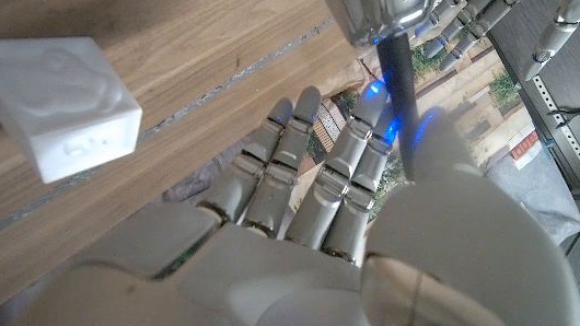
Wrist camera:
what is distance of the white block to the camera
15 centimetres

